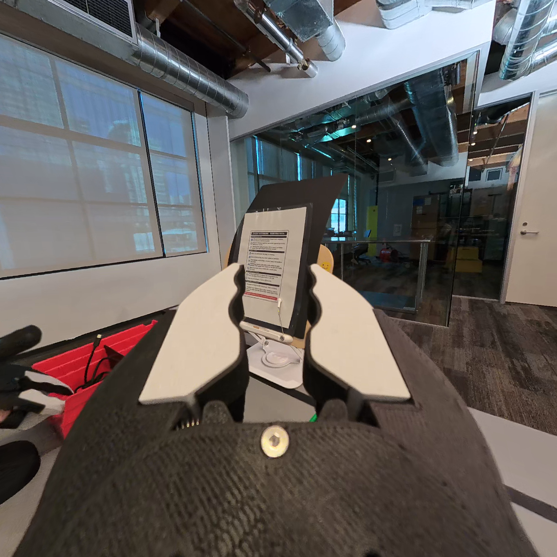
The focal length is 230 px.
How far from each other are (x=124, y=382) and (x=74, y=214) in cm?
324.9

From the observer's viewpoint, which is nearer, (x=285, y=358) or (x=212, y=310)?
(x=212, y=310)

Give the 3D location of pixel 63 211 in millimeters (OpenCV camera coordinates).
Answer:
(-2189, -678, 2378)

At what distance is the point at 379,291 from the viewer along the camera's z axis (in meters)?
3.784

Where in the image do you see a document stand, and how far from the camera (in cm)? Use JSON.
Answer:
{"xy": [271, 265], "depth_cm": 58.7}

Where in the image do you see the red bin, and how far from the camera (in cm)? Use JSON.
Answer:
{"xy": [74, 368], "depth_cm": 58.1}

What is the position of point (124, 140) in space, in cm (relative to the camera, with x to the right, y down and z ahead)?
(-181.4, -162.6, 274.9)

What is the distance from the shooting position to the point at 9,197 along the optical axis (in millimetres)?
2085

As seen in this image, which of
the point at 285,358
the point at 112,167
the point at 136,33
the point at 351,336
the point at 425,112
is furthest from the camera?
the point at 425,112

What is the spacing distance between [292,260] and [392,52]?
2.787m

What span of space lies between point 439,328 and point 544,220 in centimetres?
190.4

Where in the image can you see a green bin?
(313, 417)

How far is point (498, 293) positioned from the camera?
3.135 m

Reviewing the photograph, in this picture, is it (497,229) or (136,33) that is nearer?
(136,33)

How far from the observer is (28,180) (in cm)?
216.7

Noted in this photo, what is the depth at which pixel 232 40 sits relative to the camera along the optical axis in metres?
2.396

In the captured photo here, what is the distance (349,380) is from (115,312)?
336.3cm

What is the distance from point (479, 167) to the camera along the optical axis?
299.5 centimetres

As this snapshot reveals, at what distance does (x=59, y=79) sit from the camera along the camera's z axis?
2.266 m

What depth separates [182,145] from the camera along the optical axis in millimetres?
3330
